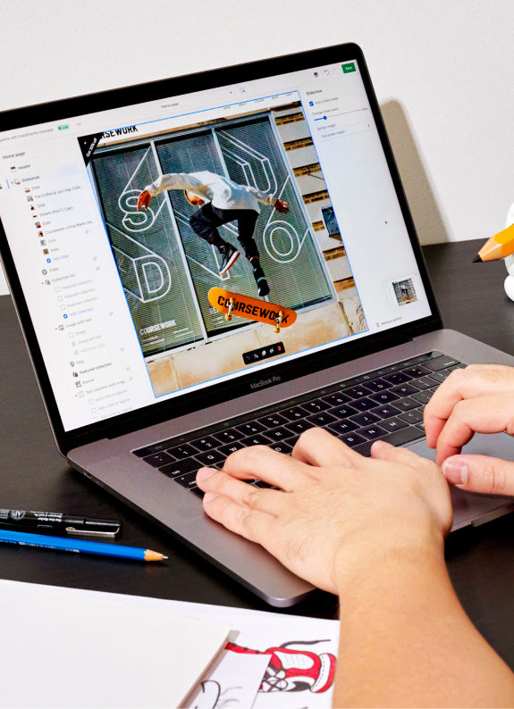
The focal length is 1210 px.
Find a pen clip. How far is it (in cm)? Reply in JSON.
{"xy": [91, 532], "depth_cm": 83.4}
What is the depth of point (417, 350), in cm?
104.1
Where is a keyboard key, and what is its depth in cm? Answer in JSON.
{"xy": [392, 439], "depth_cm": 88.8}
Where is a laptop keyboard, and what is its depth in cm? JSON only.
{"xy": [320, 408], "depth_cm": 94.7}
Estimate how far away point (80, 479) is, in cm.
91.3
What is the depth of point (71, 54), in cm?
117.4
